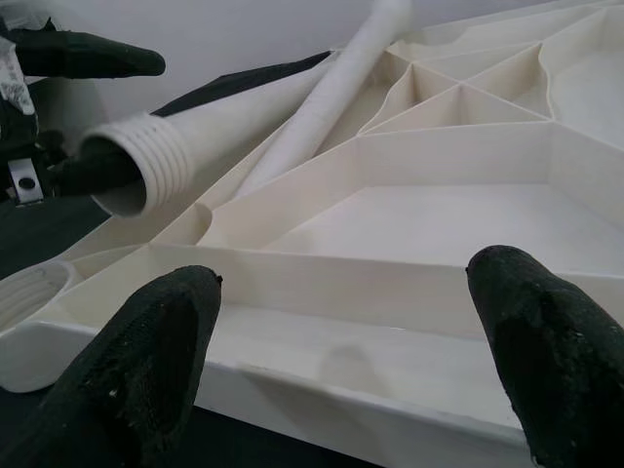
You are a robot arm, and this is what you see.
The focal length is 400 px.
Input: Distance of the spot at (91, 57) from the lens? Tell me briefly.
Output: Close to 19.7 cm.
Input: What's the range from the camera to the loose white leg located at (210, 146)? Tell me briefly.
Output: The camera is 25.6 cm from the loose white leg located at (210, 146).
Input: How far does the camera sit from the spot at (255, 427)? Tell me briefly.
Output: Roughly 13.7 cm.
